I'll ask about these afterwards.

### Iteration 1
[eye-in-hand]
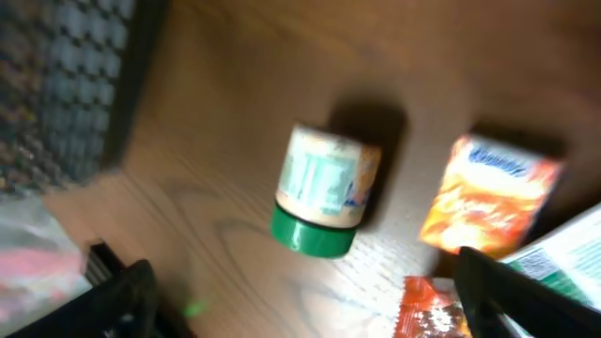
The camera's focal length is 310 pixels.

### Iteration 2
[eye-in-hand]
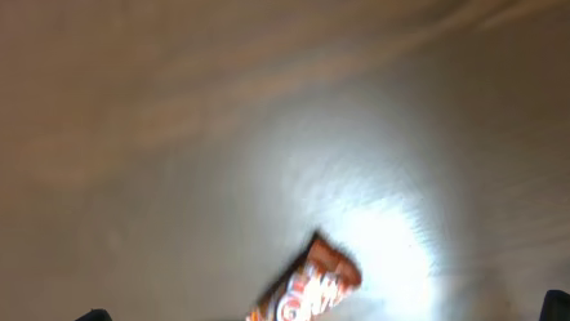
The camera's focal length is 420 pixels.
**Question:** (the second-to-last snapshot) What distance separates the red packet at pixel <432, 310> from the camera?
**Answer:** 191 mm.

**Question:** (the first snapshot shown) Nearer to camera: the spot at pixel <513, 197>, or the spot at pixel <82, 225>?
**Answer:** The spot at pixel <513, 197>.

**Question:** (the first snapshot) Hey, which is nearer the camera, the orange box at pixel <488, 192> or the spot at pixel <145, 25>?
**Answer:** The orange box at pixel <488, 192>.

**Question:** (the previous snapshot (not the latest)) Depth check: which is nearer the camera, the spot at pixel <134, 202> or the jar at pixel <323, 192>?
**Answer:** The jar at pixel <323, 192>.

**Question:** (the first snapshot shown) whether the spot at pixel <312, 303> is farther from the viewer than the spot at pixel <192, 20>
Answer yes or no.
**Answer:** No.

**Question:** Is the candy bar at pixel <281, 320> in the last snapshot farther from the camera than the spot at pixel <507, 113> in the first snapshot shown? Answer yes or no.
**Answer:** Yes.

